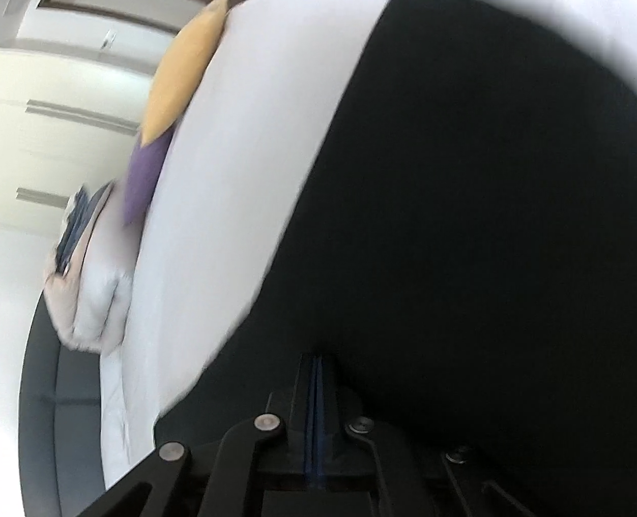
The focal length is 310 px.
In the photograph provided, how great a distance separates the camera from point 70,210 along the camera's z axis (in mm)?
1076

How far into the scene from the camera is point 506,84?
0.276 feet

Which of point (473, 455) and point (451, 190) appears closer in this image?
point (473, 455)

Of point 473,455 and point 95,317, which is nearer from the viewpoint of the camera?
point 473,455

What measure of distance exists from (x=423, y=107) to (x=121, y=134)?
9.266 ft

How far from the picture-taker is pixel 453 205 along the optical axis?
9.8 cm

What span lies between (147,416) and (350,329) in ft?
2.162

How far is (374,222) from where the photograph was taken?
0.401 ft

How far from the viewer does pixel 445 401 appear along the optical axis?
0.293 ft

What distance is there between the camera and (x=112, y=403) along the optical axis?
3.709 ft

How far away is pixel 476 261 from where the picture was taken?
0.294ft

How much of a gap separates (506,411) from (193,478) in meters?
0.089

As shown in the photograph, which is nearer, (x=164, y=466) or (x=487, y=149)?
(x=164, y=466)

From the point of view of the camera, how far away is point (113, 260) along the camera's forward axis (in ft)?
3.175

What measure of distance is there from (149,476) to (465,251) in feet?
0.358

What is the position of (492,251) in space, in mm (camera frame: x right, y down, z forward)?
(53, -3, 86)

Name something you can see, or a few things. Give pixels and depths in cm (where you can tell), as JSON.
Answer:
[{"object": "pants", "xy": [497, 232], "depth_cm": 8.5}, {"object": "dark sofa", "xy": [60, 416]}]

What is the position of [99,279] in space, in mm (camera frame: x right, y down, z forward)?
(-796, 63, 946)
